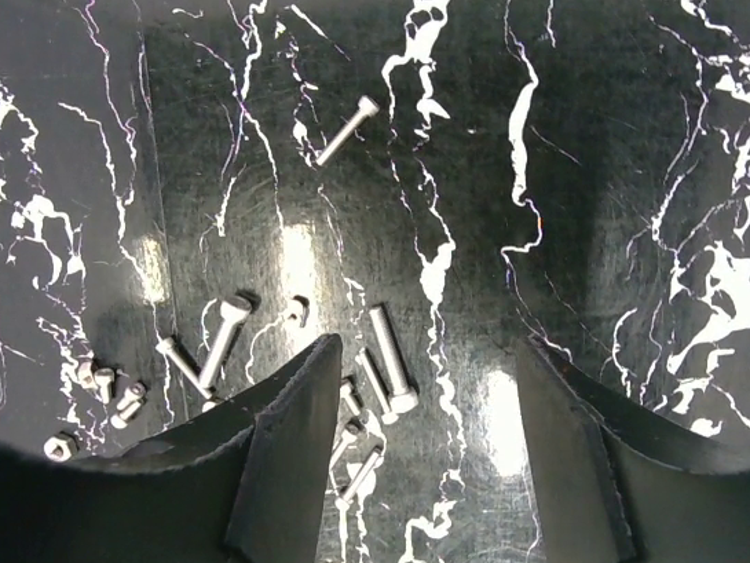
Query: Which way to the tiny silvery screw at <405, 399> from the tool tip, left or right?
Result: left
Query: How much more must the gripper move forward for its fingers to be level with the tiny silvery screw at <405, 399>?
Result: 3.4 cm
